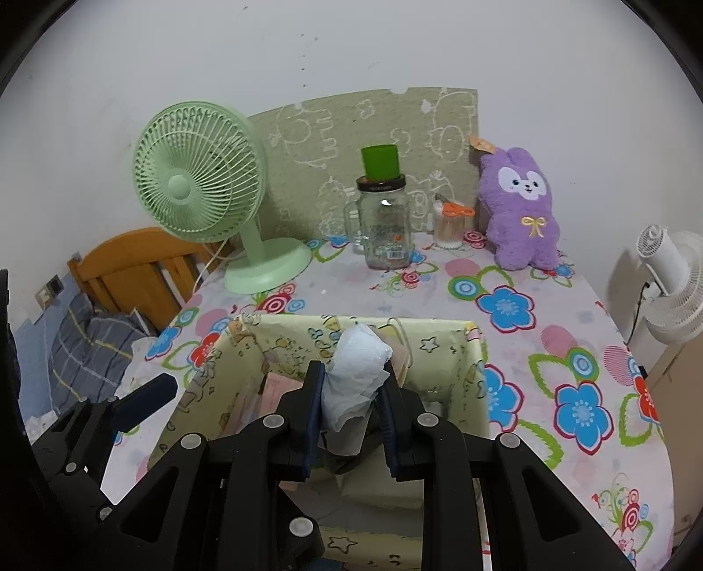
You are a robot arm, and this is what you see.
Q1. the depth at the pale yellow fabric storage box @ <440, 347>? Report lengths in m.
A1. 0.185 metres or so.

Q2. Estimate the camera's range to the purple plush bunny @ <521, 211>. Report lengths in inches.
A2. Maybe 13.1 inches.

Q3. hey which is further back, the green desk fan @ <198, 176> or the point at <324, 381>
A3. That would be the green desk fan @ <198, 176>.

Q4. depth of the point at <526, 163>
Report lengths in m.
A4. I'd say 0.345 metres.

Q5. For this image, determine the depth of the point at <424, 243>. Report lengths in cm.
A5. Its depth is about 46.6 centimetres.

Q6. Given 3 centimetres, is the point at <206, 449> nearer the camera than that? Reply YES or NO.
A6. NO

